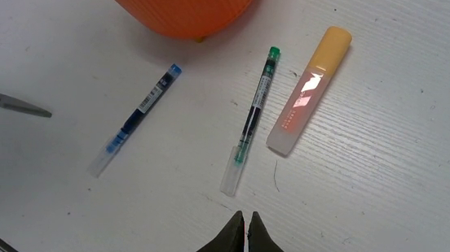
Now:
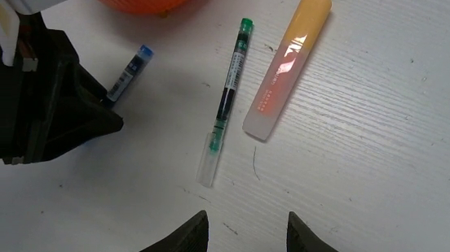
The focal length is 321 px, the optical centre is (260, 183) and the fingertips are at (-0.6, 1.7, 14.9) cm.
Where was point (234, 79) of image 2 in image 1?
[260, 99]
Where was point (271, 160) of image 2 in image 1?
[291, 174]
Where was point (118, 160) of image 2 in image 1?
[146, 168]
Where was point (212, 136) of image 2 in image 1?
[237, 149]
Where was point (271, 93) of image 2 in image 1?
[294, 112]
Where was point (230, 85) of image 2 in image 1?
[256, 104]
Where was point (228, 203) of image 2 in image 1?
[249, 212]
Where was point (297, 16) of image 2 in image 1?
[321, 48]
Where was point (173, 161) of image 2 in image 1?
[198, 170]
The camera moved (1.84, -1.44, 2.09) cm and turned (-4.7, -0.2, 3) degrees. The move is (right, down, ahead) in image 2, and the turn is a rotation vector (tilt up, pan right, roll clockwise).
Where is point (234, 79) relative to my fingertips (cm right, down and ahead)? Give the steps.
Same point in image 1: (260, 99)
Lens distortion: small
Without the rotation = (260, 99) rotated by (4.7, 0.2, -3) degrees = (256, 70)
Parallax in x = 256 − 234 = 22 px
Pixels from centre = 256 − 260 = -4 px
Depth = (focal length × move right − pixels from centre × move ahead) / parallax = (321 × 1.84 − (-4) × 2.09) / 22 = (590.64 − (-8.36)) / 22 = 599 / 22 = 27.2 cm
Right of the camera = (x − centre x) × depth / focal length = (234 − 260) × 27.2 / 321 = -2.2 cm
Down from the camera = (y − centre y) × depth / focal length = (79 − 183) × 27.2 / 321 = -8.8 cm
Offset = (right, down, depth) − fingertips = (-2.2, -8.8, 27.2) − (-0.6, 1.7, 14.9) = (-1.6, -10.5, 12.3) cm
Between the fingers? no
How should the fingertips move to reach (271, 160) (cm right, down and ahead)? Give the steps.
Same point in image 1: (291, 174)
Lens distortion: small
Without the rotation = (291, 174) rotated by (4.7, 0.2, -3) degrees = (291, 146)
Parallax in x = 291 − 271 = 20 px
Pixels from centre = 291 − 260 = 31 px
Depth = (focal length × move right − pixels from centre × move ahead) / parallax = (321 × 1.84 − 31 × 2.09) / 20 = (590.64 − 64.79) / 20 = 525.85 / 20 = 26.3 cm
Right of the camera = (x − centre x) × depth / focal length = (271 − 260) × 26.3 / 321 = 0.9 cm
Down from the camera = (y − centre y) × depth / focal length = (160 − 183) × 26.3 / 321 = -1.9 cm
Offset = (right, down, depth) − fingertips = (0.9, -1.9, 26.3) − (-0.6, 1.7, 14.9) = (1.5, -3.6, 11.4) cm
Between the fingers? no
